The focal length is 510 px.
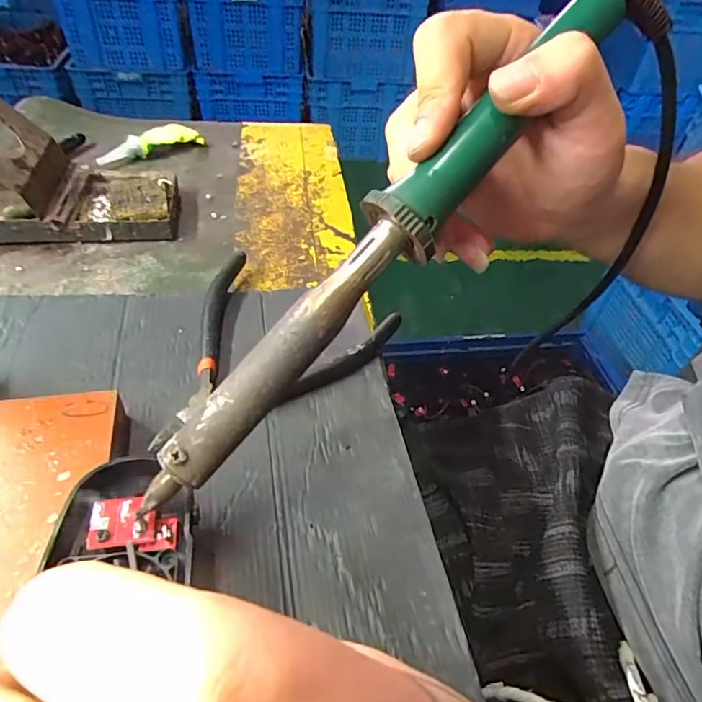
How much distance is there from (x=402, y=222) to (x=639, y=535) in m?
0.241

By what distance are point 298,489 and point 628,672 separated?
198 millimetres

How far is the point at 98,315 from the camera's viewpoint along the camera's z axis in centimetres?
30.7

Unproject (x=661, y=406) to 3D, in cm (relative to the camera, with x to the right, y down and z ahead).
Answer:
(23.6, 4.3, 38.8)

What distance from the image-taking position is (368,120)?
1852 mm

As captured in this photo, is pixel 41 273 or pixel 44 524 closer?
pixel 44 524

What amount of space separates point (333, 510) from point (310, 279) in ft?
0.566

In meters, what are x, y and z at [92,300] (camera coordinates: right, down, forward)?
(-0.160, -0.031, 0.315)

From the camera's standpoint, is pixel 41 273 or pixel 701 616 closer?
pixel 701 616

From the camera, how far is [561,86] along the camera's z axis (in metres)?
0.177

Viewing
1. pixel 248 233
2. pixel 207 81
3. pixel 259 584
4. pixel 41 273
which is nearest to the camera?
pixel 259 584

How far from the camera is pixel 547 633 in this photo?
27.6cm

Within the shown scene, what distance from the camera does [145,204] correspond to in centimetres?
36.7

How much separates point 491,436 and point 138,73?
1750 millimetres

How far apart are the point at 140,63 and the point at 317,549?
1820 mm

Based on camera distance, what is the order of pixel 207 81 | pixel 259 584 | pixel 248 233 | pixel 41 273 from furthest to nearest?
1. pixel 207 81
2. pixel 248 233
3. pixel 41 273
4. pixel 259 584

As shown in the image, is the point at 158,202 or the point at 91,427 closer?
the point at 91,427

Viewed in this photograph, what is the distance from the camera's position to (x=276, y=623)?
0.081 metres

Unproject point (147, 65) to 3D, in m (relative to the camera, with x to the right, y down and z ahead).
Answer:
(-0.644, -0.904, 1.611)

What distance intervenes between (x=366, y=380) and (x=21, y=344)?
194 millimetres

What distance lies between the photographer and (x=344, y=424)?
0.267 metres

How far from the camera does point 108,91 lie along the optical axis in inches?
64.95

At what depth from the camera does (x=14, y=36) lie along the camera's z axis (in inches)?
68.64
